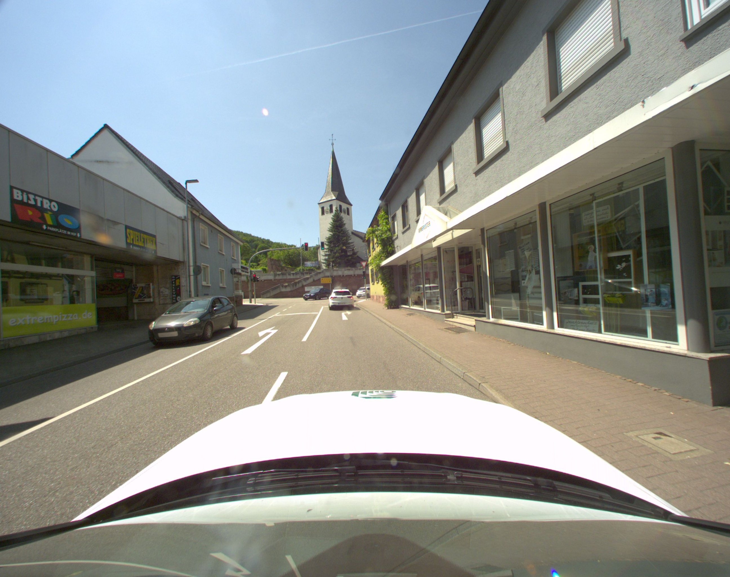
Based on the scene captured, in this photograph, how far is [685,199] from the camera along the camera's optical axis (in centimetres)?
319

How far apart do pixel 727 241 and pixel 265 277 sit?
186 feet

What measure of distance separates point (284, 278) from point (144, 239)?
43.0 metres

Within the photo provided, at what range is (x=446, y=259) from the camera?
1068cm

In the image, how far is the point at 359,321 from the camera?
12176 millimetres

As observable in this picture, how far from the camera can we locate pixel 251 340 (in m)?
8.40

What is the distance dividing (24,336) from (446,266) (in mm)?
14257

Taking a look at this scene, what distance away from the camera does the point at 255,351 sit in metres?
6.73

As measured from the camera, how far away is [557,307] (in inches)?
230

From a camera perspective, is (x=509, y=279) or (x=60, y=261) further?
(x=60, y=261)

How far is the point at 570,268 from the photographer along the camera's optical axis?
5.45m

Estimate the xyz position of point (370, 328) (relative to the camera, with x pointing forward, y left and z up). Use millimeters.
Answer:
(10135, -12, -1526)

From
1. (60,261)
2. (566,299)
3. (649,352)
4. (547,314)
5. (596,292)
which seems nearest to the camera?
(649,352)

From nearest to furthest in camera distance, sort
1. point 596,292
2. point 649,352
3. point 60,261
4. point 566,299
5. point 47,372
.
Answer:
point 649,352
point 596,292
point 566,299
point 47,372
point 60,261

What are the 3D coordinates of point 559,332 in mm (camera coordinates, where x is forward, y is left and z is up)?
(4874, -3379, -795)

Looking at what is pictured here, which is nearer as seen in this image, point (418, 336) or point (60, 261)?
point (418, 336)

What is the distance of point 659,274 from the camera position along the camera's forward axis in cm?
354

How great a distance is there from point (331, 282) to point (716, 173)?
50.8 metres

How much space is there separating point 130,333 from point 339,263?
51664mm

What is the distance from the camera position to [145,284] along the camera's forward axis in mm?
15046

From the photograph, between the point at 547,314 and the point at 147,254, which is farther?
the point at 147,254

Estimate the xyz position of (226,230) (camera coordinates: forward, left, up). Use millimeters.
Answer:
(22670, 11966, 4581)

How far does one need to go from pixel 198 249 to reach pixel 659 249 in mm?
20965
